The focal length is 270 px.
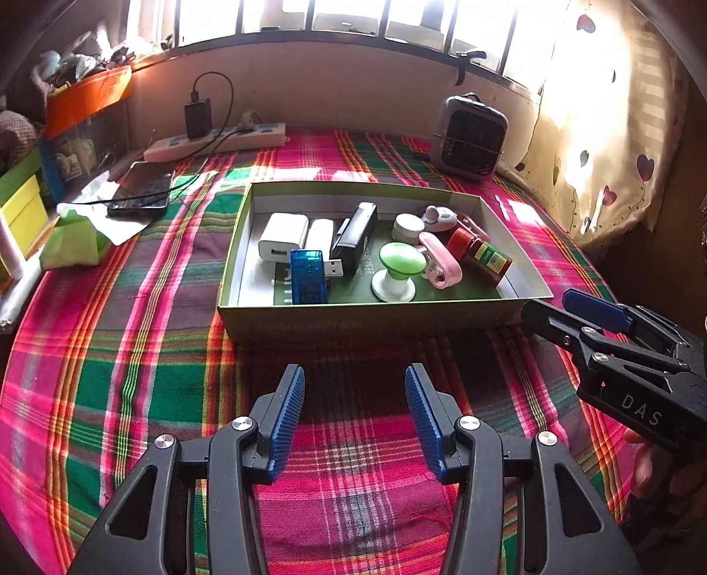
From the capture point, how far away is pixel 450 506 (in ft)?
0.36

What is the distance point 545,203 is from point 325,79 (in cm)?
53.1

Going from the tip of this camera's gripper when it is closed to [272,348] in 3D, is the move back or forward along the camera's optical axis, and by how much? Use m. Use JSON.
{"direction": "forward", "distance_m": 0.029}

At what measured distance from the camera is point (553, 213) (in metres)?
0.48

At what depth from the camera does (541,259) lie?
275mm

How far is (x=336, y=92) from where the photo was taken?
0.42 meters

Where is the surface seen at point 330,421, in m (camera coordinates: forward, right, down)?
(0.138, -0.012, 0.065)

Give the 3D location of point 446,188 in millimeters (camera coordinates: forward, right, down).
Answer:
(349, 133, -160)

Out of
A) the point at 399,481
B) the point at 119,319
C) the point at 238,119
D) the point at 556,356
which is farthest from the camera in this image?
the point at 238,119

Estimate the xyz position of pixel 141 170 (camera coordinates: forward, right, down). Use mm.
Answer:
(262, -297, -183)

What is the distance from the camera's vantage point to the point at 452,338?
183mm

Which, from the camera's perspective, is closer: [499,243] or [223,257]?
[223,257]

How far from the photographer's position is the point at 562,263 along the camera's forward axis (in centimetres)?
28.3

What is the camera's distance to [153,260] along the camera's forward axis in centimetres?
19.5

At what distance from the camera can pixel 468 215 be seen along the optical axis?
281mm

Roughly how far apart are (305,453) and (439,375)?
9.4 cm

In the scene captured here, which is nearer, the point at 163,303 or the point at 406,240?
the point at 163,303

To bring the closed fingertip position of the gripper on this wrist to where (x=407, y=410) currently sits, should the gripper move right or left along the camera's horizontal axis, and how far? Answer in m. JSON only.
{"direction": "right", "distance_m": 0.032}

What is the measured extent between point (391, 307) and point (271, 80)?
519 millimetres

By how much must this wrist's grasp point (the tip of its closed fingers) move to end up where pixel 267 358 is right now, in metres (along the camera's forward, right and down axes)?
(0.025, -0.051, 0.000)

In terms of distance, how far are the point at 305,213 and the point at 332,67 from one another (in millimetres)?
385

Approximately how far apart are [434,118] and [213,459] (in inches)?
25.21

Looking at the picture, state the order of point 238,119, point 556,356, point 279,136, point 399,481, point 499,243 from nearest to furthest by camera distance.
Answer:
point 399,481, point 556,356, point 499,243, point 279,136, point 238,119

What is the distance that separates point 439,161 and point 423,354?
13.48 inches

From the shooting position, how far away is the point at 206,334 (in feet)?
0.52

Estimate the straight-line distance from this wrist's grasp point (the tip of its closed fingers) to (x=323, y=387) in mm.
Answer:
29
